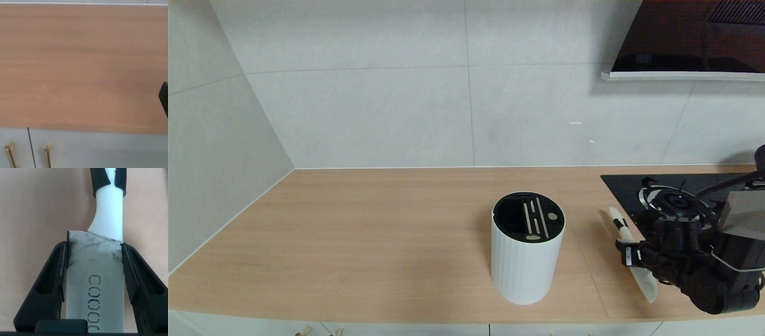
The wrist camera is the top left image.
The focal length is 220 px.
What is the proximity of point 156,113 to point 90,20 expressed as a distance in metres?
0.439

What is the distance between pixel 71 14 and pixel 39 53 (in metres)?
0.282

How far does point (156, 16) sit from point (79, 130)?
1.922ft

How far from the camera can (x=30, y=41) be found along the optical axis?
62.6 cm

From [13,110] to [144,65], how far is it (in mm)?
331

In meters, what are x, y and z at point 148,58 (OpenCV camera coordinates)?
(0.161, -0.064, 0.584)

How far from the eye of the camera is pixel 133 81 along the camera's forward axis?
50.3 centimetres

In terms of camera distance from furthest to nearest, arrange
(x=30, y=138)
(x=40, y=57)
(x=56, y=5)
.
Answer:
(x=56, y=5), (x=40, y=57), (x=30, y=138)

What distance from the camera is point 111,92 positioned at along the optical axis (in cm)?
46.6

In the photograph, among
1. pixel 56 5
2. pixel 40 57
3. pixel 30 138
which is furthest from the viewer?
pixel 56 5

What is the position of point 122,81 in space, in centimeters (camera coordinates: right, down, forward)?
(8.2, -0.5, 50.0)

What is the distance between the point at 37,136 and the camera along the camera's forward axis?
0.431 metres

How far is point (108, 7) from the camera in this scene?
0.863 meters

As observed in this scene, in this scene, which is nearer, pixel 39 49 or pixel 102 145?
pixel 102 145

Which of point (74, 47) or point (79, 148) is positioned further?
point (74, 47)

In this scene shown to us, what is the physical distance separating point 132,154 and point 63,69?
0.244 m

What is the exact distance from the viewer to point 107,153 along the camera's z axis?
47.4 centimetres

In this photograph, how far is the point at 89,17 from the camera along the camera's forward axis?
2.556ft

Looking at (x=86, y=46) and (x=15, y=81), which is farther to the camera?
(x=86, y=46)

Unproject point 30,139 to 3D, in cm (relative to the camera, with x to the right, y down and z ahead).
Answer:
(-11.0, 11.3, 44.1)

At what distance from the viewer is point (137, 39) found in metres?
0.665

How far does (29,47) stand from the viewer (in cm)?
59.4

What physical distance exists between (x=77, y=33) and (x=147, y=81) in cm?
27.6
